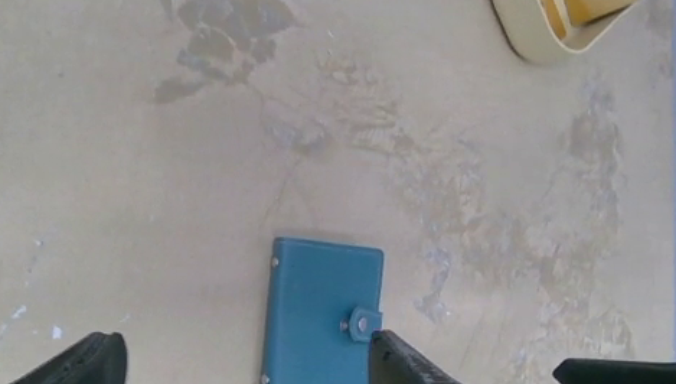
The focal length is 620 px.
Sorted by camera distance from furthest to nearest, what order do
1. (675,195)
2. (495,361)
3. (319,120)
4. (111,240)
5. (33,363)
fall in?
1. (675,195)
2. (495,361)
3. (319,120)
4. (111,240)
5. (33,363)

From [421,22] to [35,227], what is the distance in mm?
319

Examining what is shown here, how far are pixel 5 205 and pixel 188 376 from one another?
0.138m

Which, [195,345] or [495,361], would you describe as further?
[495,361]

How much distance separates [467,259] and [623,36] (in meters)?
0.318

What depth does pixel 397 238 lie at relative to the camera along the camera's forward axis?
45.3 cm

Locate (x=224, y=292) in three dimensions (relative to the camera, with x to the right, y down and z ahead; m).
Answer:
(-0.069, 0.061, 0.367)

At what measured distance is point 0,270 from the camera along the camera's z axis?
0.294m

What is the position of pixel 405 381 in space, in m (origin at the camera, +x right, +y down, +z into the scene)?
(0.012, 0.034, 0.110)

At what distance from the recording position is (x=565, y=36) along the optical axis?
0.583 meters

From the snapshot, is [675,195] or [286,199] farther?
[675,195]

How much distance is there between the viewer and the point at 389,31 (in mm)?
467

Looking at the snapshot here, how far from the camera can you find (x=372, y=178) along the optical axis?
1.459 ft

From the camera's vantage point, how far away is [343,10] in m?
0.443

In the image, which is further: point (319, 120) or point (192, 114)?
point (319, 120)

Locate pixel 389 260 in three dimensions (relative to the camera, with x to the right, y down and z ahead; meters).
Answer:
(0.036, 0.050, 0.447)

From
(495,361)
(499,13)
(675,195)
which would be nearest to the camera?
(495,361)

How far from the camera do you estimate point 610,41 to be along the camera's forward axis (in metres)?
0.642

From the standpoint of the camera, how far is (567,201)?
57.8 centimetres

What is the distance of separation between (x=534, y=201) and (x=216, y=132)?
30.1cm

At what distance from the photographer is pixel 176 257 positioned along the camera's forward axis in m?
0.351

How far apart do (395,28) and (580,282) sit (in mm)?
290

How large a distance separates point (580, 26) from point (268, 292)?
39.3cm
